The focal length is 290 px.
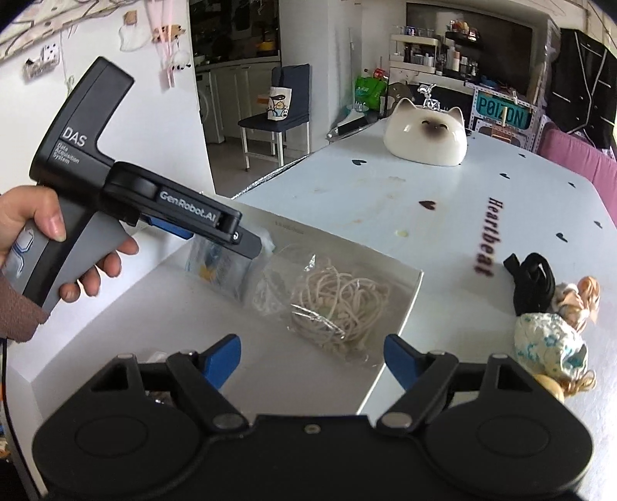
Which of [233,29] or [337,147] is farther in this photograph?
[233,29]

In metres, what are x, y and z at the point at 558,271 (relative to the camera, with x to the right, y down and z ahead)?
(0.331, 0.005, 0.287)

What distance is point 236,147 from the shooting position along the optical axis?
2.55 m

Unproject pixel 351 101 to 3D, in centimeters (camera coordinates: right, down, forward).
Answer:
(28.9, -132.7, 201.1)

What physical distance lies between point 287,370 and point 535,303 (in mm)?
251

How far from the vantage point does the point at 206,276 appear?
271mm

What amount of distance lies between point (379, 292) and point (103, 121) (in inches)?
8.99

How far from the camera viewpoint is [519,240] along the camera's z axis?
0.34 meters

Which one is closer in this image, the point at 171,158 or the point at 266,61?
the point at 171,158

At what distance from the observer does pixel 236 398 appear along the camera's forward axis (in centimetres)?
19.2

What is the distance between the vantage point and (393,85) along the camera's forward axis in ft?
5.30

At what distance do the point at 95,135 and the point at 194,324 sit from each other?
181 mm

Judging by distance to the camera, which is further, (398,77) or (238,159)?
(238,159)

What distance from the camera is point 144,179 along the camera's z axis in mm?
130

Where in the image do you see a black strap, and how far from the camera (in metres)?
(532,282), 0.240 metres

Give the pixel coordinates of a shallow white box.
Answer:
(400, 308)

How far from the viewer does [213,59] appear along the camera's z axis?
7.321 feet

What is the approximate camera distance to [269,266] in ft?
0.84

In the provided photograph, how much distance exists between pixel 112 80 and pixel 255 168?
222.1cm
